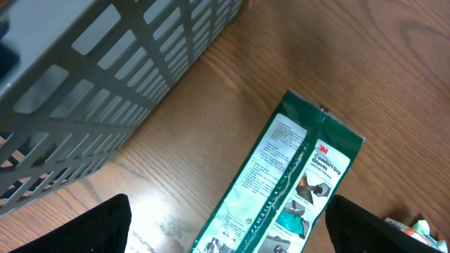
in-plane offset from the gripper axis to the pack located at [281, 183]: Right by 0.078 m and down by 0.143 m.
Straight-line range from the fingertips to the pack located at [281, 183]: 0.247 m.
